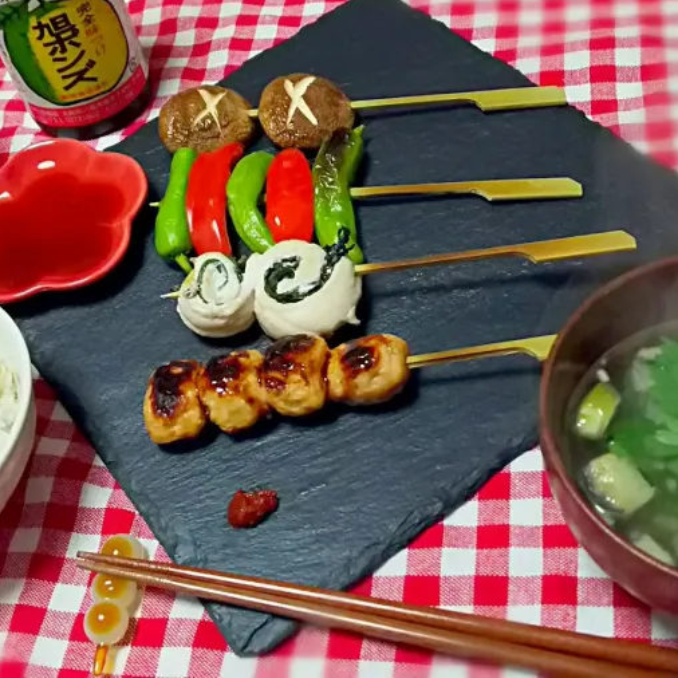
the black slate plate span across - 223 mm
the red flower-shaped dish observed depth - 530 mm
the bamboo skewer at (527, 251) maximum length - 177 mm
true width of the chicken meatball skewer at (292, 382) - 27 mm
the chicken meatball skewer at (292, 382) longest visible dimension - 144 mm
